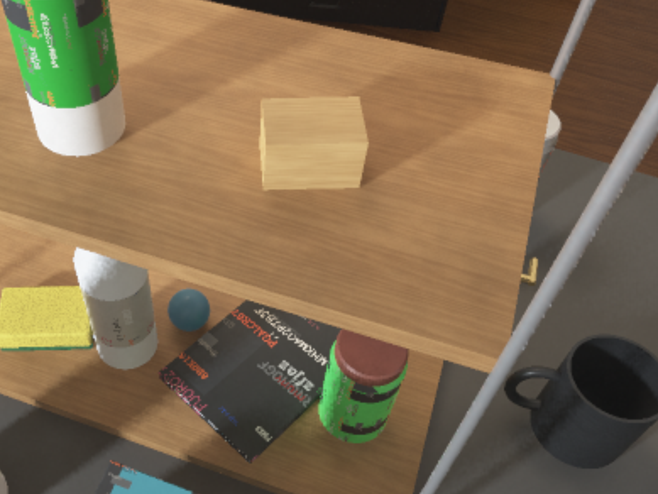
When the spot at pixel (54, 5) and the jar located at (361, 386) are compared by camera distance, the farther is the jar located at (361, 386).
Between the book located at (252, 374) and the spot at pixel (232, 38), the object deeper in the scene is the book located at (252, 374).
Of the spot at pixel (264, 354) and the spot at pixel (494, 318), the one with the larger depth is the spot at pixel (264, 354).
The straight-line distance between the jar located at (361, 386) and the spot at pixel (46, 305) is 32 cm.
